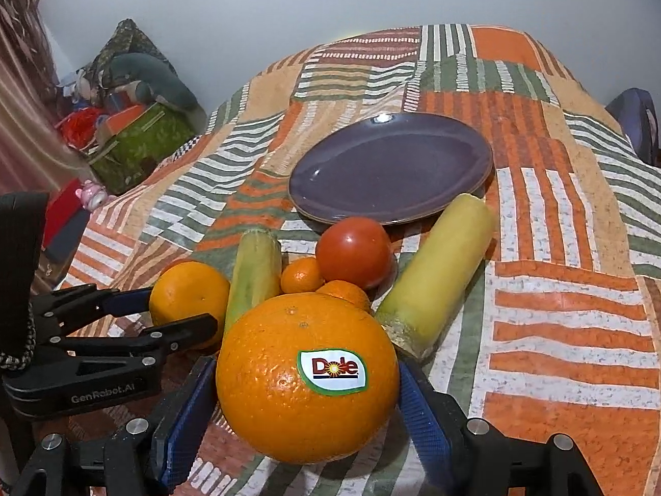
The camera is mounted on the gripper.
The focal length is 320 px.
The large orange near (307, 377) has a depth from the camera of 8.6 centimeters.
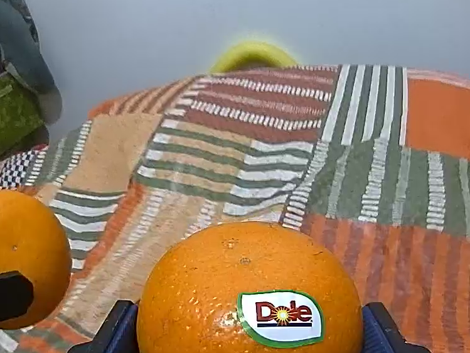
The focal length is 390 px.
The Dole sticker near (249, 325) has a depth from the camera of 8.8 centimeters.
